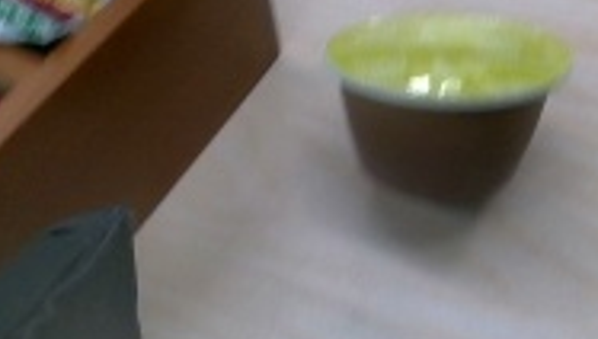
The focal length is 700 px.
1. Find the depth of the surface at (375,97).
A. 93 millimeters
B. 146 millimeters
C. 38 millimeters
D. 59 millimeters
B
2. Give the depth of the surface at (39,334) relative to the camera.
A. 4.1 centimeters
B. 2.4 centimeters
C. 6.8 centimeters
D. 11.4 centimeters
C
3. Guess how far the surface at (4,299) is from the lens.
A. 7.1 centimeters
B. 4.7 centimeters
A
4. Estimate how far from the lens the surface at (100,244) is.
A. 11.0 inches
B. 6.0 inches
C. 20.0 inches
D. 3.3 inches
D
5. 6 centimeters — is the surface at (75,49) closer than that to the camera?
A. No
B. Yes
A
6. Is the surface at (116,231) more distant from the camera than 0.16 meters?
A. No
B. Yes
A
